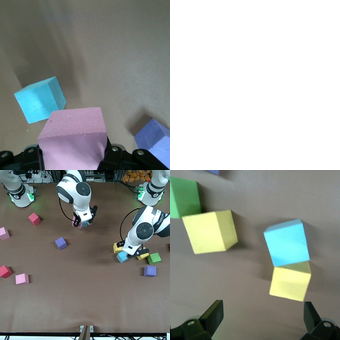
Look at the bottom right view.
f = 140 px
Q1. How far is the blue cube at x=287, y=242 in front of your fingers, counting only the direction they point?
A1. 2.0 inches.

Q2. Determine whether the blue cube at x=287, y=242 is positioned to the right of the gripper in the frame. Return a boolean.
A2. True

